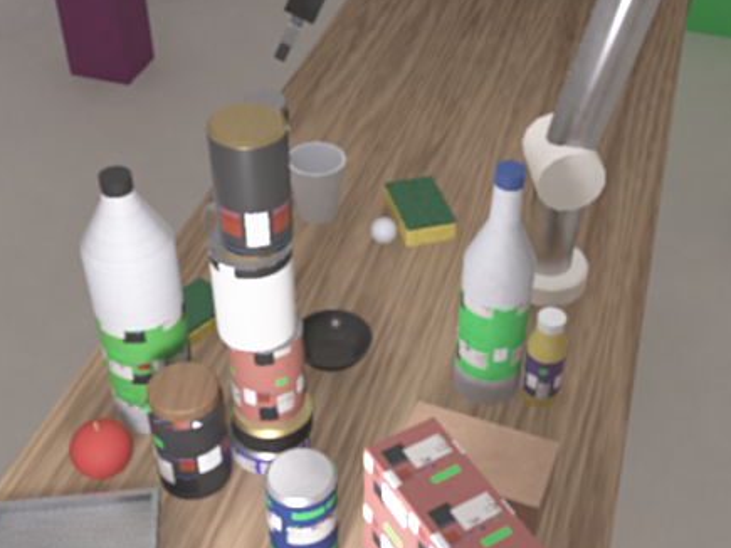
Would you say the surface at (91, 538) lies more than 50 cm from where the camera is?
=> yes
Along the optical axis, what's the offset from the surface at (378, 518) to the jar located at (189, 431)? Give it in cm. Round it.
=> around 25 cm
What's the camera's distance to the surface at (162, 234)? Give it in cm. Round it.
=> around 101 cm
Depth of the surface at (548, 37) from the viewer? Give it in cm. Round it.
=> around 183 cm
